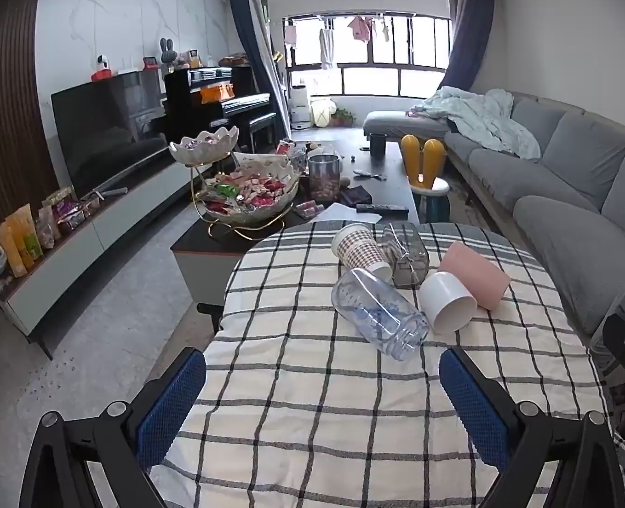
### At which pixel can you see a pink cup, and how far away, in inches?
(478, 274), 13.9 inches

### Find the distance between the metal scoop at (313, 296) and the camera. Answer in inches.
I can't answer that: there isn't a metal scoop in the photo.

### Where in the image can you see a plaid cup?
(363, 251)

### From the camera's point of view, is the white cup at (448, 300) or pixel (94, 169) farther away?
Pixel (94, 169), it's more distant.

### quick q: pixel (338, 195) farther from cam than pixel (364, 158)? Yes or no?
No.

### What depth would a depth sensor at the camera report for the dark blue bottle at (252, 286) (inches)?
This photo doesn't show any dark blue bottle.

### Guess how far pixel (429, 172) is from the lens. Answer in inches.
50.7 inches or so.

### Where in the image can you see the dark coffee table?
(390, 173)

